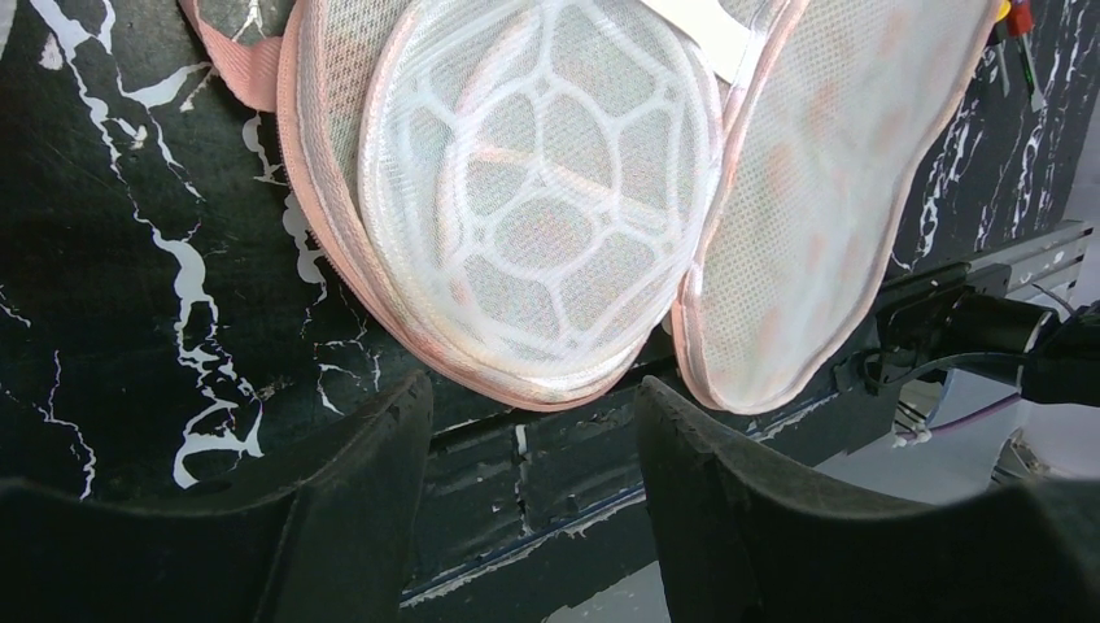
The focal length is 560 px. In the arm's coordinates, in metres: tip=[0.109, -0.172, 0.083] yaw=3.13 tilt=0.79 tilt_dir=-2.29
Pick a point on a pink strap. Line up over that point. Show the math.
Pink strap: at (245, 64)
Where the gripper would land: (467, 341)
Error right in the picture ≈ -0.050 m
Error up in the picture ≈ 0.082 m
Picture right, in the arm's axes = (cos(yaw), sin(yaw)) = (cos(3.13), sin(3.13)) = (-1.000, 0.012)
Picture up, in the arm's axes = (-sin(yaw), cos(yaw)) = (-0.012, -1.000)
Move = error right × picture right + error up × picture up = -0.050 × (-1.000, 0.012) + 0.082 × (-0.012, -1.000) = (0.049, -0.083) m
New position = tip + move = (0.109, -0.172) + (0.049, -0.083) = (0.158, -0.255) m
Length of the move = √(0.049² + (-0.083)²) = 0.096 m
Already lined up (within 0.02 m)? 0.096 ≥ 0.02, so no
